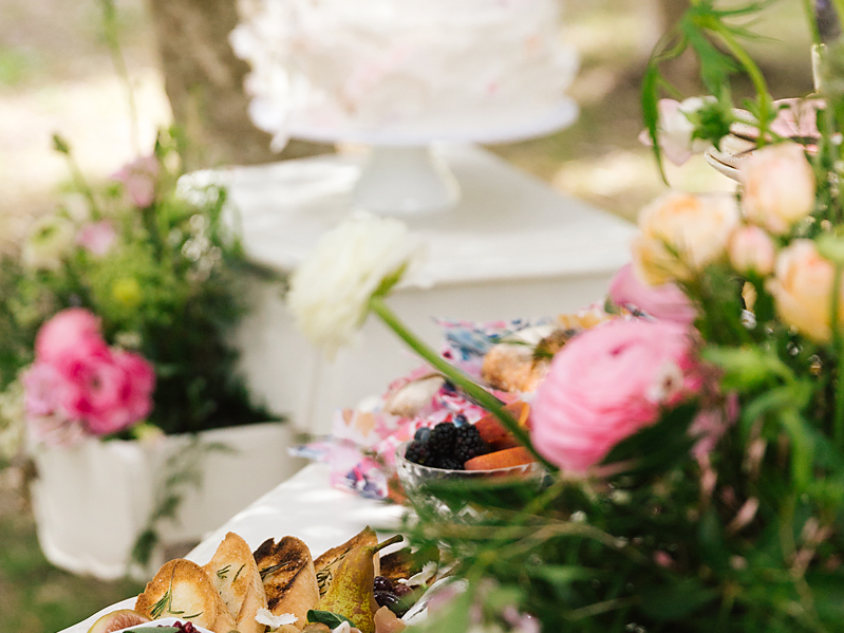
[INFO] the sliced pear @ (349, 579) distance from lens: 184 centimeters
